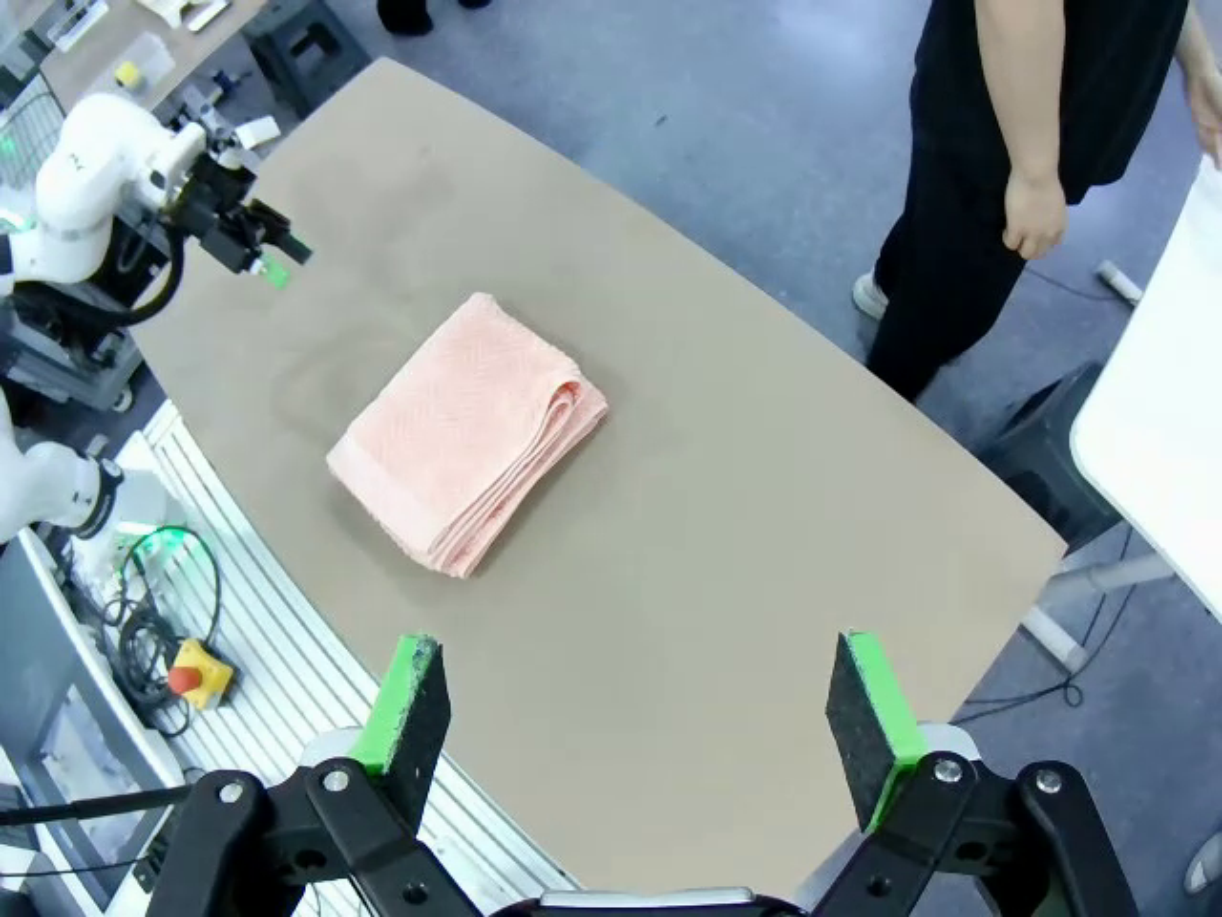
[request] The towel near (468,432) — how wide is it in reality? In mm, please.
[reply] 252 mm
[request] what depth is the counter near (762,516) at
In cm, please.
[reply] 68.7 cm
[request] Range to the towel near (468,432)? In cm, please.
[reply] 68.9 cm
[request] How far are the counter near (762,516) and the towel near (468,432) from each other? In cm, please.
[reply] 30.9 cm
